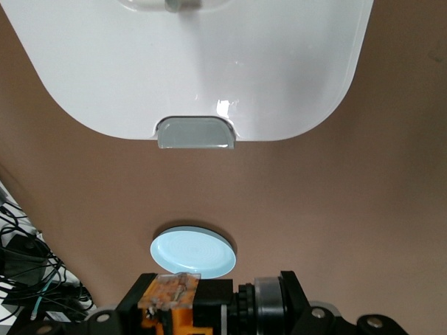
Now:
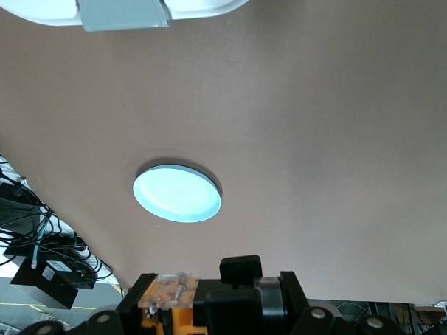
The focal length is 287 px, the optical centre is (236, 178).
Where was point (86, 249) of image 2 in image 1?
[89, 299]
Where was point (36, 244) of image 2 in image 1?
[40, 296]
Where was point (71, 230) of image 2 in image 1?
[77, 280]
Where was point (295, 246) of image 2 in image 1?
hidden
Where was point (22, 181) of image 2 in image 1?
[38, 234]
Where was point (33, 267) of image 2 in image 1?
[32, 319]
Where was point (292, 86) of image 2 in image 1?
[314, 166]
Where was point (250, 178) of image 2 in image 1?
[266, 240]
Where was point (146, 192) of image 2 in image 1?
[162, 249]
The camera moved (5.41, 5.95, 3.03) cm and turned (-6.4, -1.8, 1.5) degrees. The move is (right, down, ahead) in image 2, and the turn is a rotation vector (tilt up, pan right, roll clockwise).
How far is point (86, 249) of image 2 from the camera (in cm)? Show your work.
Same point in image 1: (89, 299)
Lens distortion: small
Corrected for the turn = (89, 299) rotated by (6.4, 1.8, -1.5) degrees = (108, 265)
Parallax in x = 108 - 86 = 22 px
Pixels from centre = 108 - 236 = -128 px
Depth = (focal length · move right - pixels from centre · move ahead) / parallax = (287 · 5.41 - (-128) · 3.03) / 22 = (1552.67 - (-387.84)) / 22 = 1940.51 / 22 = 88.2 cm
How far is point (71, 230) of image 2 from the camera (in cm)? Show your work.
Same point in image 1: (77, 280)
Lens distortion: small
Corrected for the turn = (77, 280) rotated by (6.4, 1.8, -1.5) degrees = (96, 248)
Parallax in x = 96 - 71 = 25 px
Pixels from centre = 96 - 236 = -140 px
Depth = (focal length · move right - pixels from centre · move ahead) / parallax = (287 · 5.41 - (-140) · 3.03) / 25 = (1552.67 - (-424.2)) / 25 = 1976.87 / 25 = 79.1 cm
